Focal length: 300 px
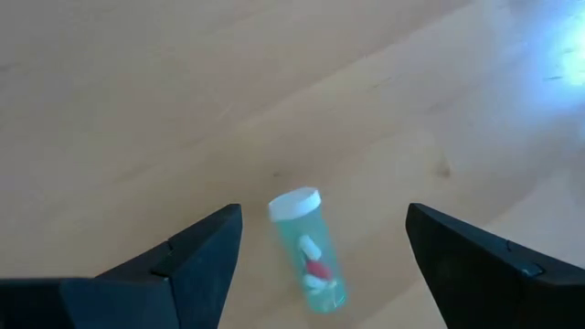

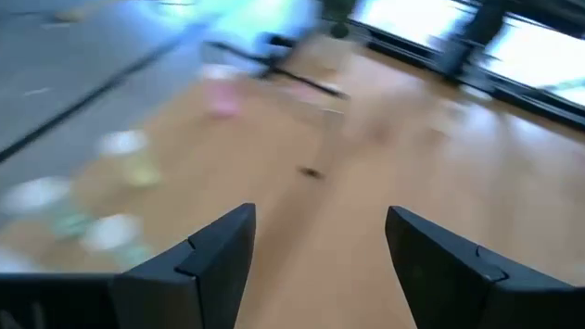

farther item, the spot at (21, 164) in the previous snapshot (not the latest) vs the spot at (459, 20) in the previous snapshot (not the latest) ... The spot at (459, 20) in the previous snapshot (not the latest).
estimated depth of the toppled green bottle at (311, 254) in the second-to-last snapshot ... 16.6 cm.
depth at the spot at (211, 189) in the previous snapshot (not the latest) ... 15.3 cm.
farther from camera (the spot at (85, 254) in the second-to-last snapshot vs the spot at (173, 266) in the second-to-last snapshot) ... The spot at (85, 254) in the second-to-last snapshot.
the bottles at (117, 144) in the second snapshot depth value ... 28.8 cm.
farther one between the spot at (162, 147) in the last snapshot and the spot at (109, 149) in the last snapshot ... The spot at (162, 147) in the last snapshot.
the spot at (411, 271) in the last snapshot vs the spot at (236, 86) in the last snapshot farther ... The spot at (236, 86) in the last snapshot.
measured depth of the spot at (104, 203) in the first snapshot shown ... 14.0 cm.
